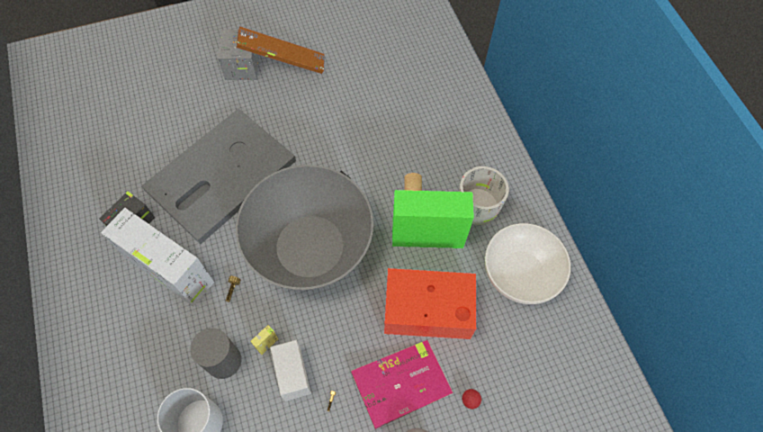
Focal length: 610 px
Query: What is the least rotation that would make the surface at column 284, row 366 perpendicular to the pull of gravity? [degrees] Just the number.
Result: 0
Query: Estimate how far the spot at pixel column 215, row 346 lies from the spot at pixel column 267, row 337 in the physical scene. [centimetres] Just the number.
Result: 7.8
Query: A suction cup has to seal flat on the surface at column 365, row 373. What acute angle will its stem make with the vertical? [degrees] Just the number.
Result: 9
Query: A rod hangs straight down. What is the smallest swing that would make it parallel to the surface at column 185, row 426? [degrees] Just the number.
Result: 90
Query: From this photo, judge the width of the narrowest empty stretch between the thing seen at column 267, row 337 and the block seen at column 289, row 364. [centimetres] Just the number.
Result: 1.5
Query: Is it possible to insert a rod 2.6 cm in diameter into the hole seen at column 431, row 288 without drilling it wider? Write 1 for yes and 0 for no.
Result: 0
